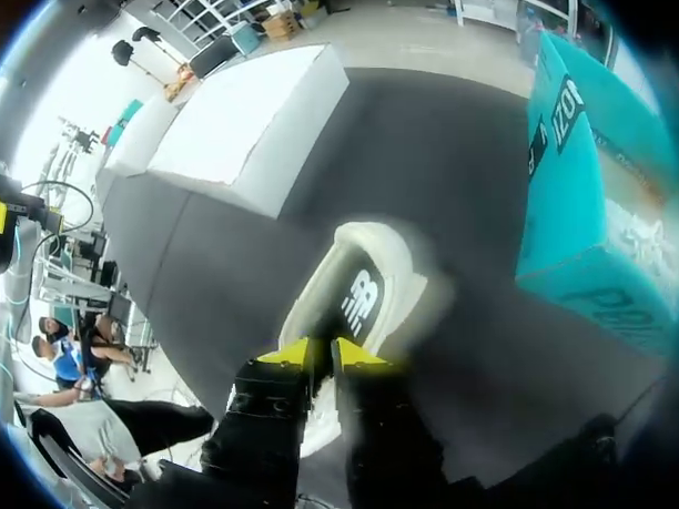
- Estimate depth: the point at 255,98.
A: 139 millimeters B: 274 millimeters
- B
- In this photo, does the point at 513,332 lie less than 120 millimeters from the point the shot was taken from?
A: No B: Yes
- A
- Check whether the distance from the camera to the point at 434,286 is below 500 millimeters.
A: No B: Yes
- B
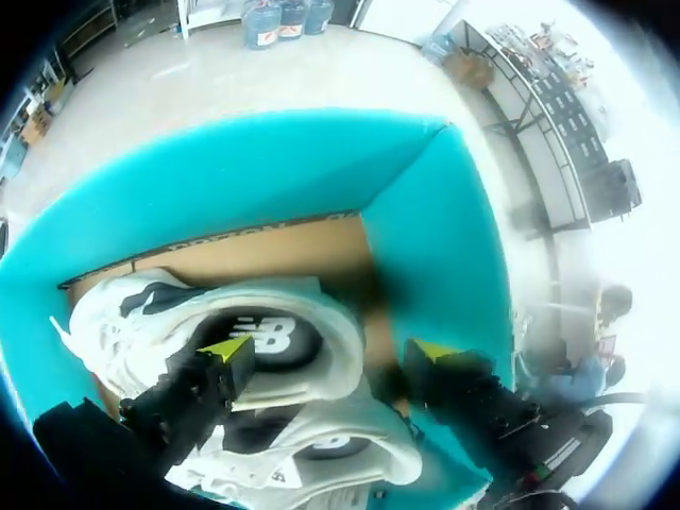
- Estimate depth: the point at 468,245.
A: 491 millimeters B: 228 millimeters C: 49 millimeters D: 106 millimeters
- D
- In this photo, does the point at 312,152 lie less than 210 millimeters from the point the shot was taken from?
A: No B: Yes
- B
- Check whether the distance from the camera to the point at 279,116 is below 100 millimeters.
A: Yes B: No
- A
